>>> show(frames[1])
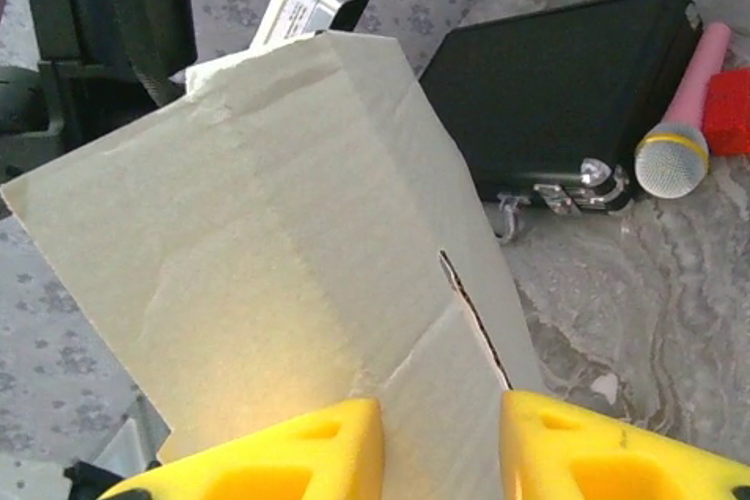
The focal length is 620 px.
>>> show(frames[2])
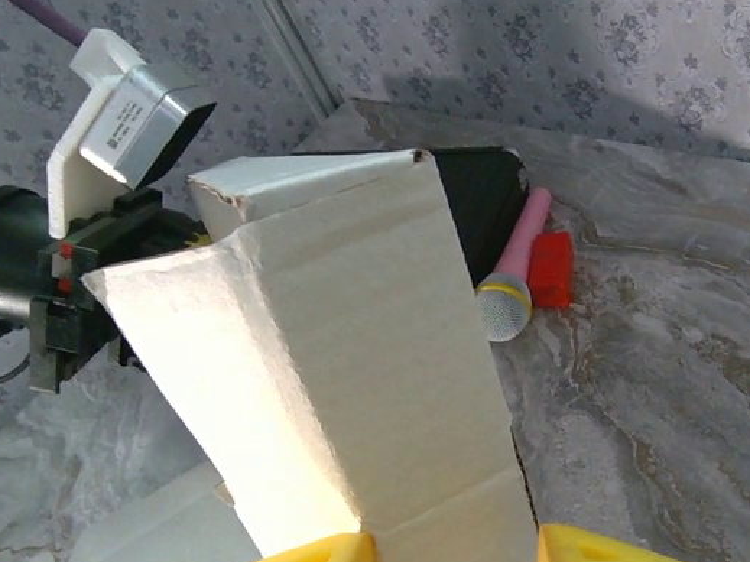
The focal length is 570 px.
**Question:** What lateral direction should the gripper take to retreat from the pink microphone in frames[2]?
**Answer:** left

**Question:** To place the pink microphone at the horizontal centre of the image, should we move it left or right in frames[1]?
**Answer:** left

